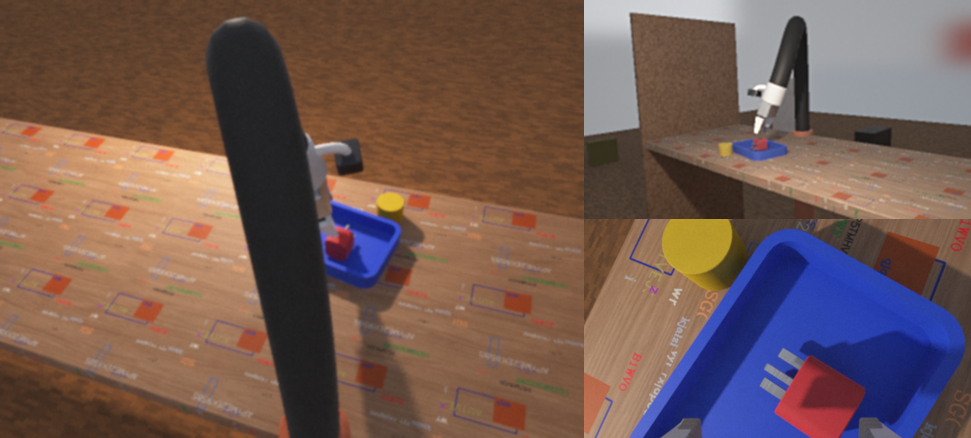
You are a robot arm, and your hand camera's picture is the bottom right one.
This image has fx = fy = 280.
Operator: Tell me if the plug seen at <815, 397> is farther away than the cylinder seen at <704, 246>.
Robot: Nope
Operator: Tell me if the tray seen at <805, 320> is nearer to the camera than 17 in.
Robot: Yep
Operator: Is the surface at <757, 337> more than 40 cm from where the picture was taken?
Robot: Nope
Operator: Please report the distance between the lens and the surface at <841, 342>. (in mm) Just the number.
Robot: 186
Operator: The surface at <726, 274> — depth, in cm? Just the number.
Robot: 18.6
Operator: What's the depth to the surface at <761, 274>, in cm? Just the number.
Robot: 18.7
